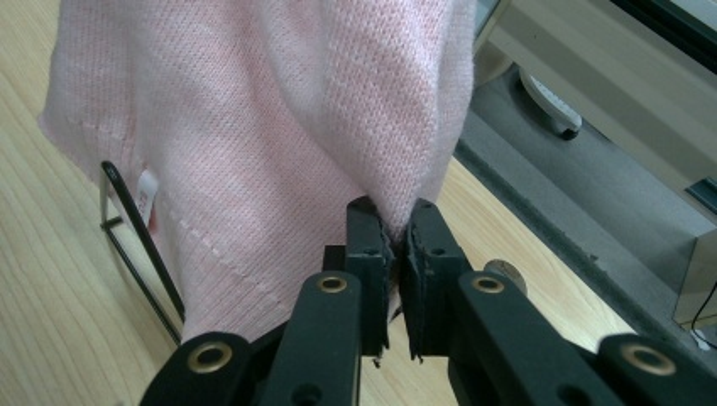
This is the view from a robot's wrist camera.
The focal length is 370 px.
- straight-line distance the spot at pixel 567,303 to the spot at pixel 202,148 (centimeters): 38.1
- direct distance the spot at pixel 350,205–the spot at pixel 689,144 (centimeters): 131.9
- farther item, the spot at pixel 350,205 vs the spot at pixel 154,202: spot at pixel 154,202
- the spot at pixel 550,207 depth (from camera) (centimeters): 137.5
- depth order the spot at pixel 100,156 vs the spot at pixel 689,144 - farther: spot at pixel 689,144
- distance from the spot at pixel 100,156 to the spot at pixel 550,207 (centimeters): 147.0
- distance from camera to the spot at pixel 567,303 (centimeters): 37.1
